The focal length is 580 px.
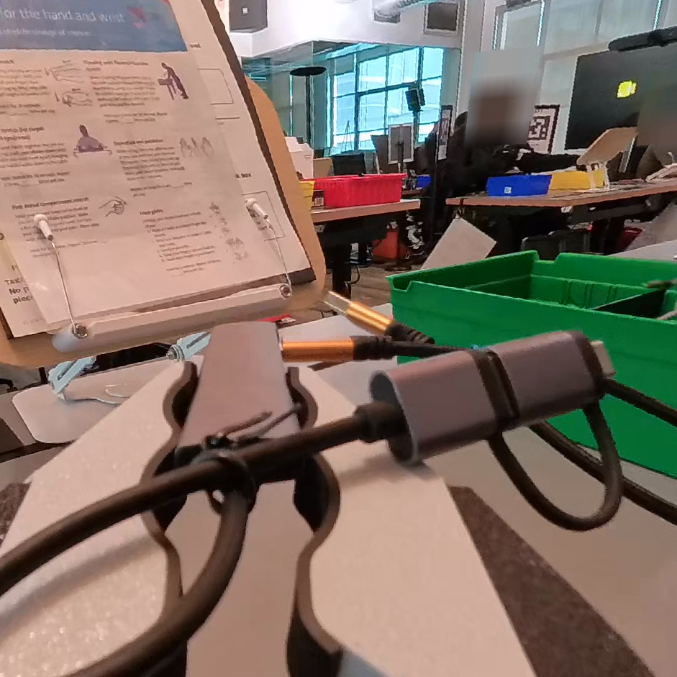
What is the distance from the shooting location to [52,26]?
0.476m

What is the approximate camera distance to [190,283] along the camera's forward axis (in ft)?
1.552

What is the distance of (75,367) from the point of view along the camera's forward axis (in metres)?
0.474

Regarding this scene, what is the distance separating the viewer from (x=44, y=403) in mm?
534

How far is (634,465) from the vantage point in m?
0.434

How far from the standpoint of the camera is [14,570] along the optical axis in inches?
2.65

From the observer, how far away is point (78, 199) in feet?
1.443

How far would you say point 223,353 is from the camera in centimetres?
13.6

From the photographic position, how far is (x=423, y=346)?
17.3 cm
